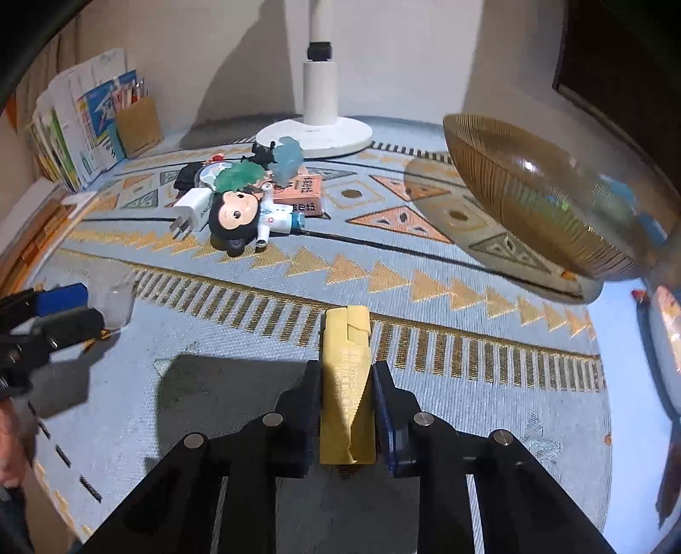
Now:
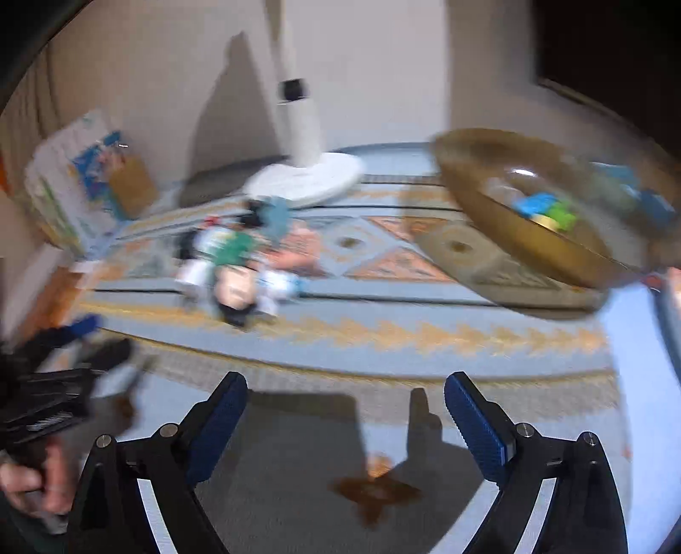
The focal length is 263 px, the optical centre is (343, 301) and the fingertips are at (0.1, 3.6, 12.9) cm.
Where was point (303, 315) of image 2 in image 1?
[299, 248]
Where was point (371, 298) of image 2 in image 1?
[369, 243]
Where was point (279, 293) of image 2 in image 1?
[279, 225]
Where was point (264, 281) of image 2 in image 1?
[264, 210]
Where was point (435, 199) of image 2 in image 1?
[439, 172]
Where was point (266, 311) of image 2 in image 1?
[263, 240]
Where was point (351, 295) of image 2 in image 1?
[349, 238]
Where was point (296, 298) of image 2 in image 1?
[294, 232]
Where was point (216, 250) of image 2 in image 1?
[219, 181]
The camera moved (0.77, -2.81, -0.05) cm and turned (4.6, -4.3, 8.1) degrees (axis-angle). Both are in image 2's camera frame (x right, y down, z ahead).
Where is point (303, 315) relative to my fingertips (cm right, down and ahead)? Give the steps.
Match in image 1: (299, 248)
Lens distortion: small
Corrected for the turn = (299, 248) rotated by (-4.6, 4.3, -8.1) degrees = (314, 275)
Shift in y = 275 - 315 = -40 px
Pixels from centre = 275 - 301 = -26 px
Depth = (focal length × move down - pixels from centre × move ahead) / shift = (263 × (-2.81) - (-26) × (-0.05)) / (-40) = (-739.03 - 1.3) / (-40) = -740.33 / (-40) = 18.5 cm
Right of the camera = (x - centre x) × depth / focal length = (303 - 343) × 18.5 / 263 = -2.8 cm
Down from the camera = (y - centre y) × depth / focal length = (315 - 301) × 18.5 / 263 = 1.0 cm
Offset = (right, down, depth) - fingertips = (-2.8, 1.0, 18.5) - (0.1, 3.6, 12.9) = (-2.9, -2.6, 5.6) cm
Between the fingers? no
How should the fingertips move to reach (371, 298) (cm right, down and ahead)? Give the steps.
Match in image 1: (369, 243)
Lens distortion: small
Corrected for the turn = (369, 243) rotated by (-4.6, 4.3, -8.1) degrees = (382, 260)
Shift in y = 260 - 298 = -38 px
Pixels from centre = 260 - 301 = -41 px
Depth = (focal length × move down - pixels from centre × move ahead) / shift = (263 × (-2.81) - (-41) × (-0.05)) / (-38) = (-739.03 - 2.05) / (-38) = -741.08 / (-38) = 19.5 cm
Right of the camera = (x - centre x) × depth / focal length = (371 - 343) × 19.5 / 263 = 2.1 cm
Down from the camera = (y - centre y) × depth / focal length = (298 - 301) × 19.5 / 263 = -0.2 cm
Offset = (right, down, depth) - fingertips = (2.1, -0.2, 19.5) - (0.1, 3.6, 12.9) = (2.0, -3.8, 6.6) cm
Between the fingers? no
